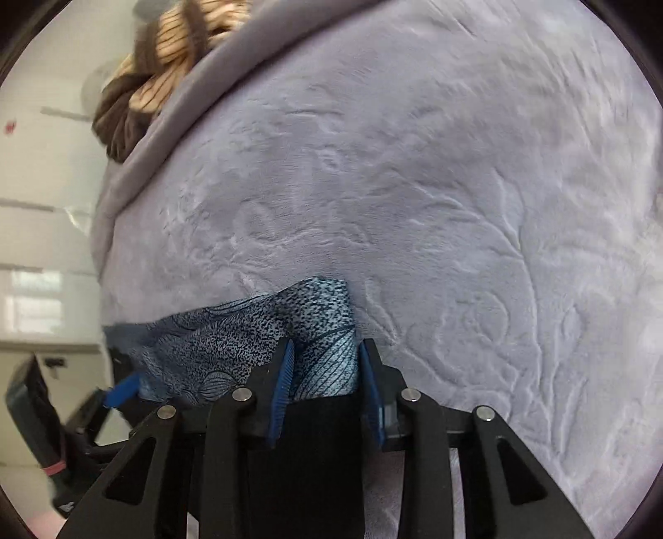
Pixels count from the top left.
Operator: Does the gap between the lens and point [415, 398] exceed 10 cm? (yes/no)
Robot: no
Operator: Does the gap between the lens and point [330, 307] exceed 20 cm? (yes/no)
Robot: no
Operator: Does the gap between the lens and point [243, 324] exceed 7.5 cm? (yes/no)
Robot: yes
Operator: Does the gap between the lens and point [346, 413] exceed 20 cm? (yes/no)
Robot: no
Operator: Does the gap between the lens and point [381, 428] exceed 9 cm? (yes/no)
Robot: no
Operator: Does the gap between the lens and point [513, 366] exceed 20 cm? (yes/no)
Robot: no
